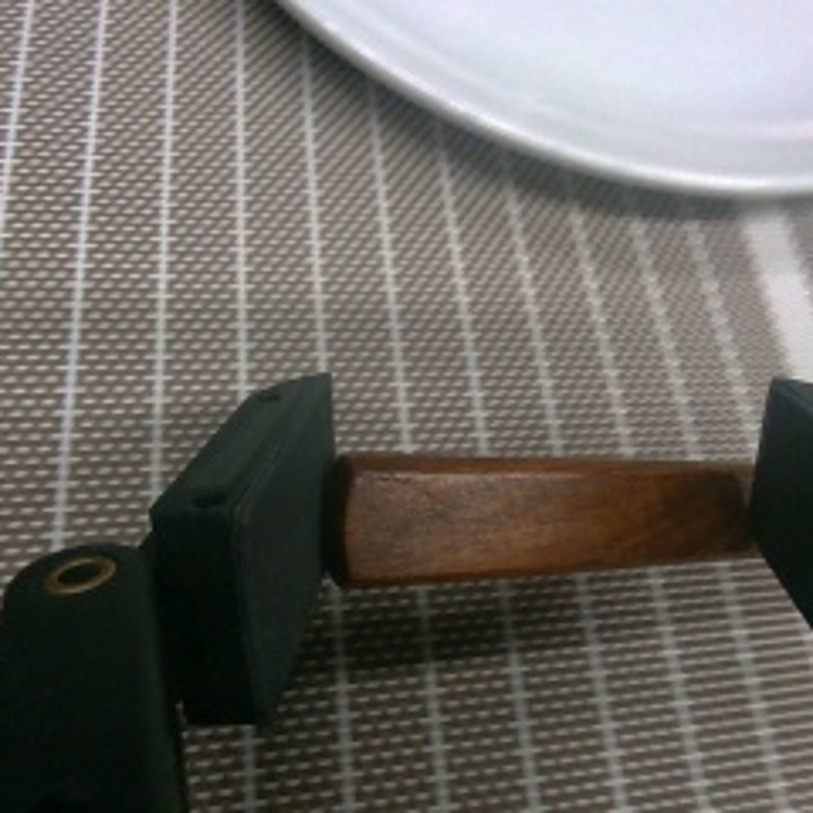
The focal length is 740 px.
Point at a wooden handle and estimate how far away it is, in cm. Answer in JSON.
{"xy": [448, 516], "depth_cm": 10.3}
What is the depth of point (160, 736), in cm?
4.9
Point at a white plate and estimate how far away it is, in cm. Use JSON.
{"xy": [716, 96], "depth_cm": 16.6}
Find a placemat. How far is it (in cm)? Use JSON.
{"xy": [208, 228], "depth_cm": 12.8}
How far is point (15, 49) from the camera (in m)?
0.14
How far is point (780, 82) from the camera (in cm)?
17.2
